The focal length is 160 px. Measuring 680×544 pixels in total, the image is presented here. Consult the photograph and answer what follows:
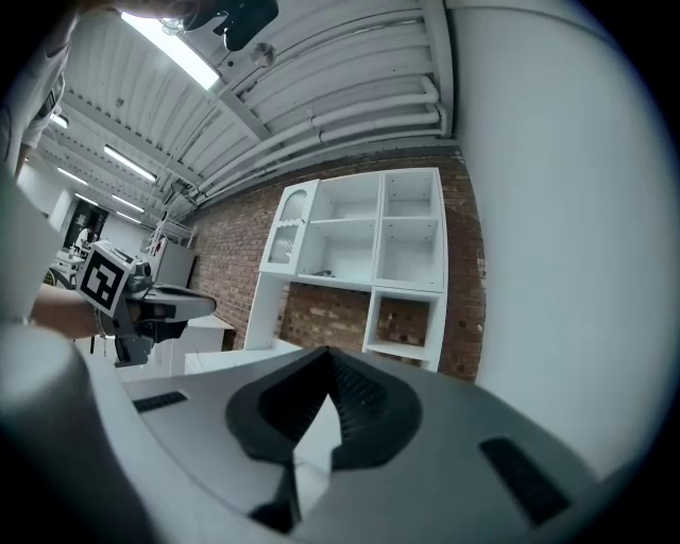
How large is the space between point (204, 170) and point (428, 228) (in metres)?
3.34

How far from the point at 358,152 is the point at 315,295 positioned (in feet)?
4.48

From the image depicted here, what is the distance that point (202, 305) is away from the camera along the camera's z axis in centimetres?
19.1

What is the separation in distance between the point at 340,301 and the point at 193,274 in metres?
2.43

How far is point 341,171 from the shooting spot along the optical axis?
133.4cm

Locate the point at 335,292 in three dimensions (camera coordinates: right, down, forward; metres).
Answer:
(0.001, 0.144, 1.042)

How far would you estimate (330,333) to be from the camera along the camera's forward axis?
0.98 meters

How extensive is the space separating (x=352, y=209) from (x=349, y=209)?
2.4 cm

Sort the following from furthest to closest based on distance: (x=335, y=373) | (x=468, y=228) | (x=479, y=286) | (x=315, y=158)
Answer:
(x=315, y=158), (x=468, y=228), (x=479, y=286), (x=335, y=373)

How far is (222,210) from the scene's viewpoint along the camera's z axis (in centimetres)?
213.2

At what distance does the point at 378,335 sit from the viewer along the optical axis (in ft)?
2.83

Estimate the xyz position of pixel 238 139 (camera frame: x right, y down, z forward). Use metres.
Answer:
(-1.218, -1.660, 1.507)

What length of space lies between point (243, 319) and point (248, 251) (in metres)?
0.69

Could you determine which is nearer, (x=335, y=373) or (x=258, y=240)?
(x=335, y=373)

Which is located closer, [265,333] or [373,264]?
[373,264]

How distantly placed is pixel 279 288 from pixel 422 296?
897 mm

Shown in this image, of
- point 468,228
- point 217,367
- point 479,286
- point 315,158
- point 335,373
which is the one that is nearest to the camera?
point 335,373

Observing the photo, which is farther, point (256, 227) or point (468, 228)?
point (256, 227)

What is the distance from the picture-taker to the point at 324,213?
104.5cm

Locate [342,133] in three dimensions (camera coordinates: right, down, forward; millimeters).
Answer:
(64, -1141, 1091)

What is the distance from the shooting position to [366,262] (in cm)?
94.6

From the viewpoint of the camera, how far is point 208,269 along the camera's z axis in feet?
5.97

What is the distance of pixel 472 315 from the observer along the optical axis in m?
0.69
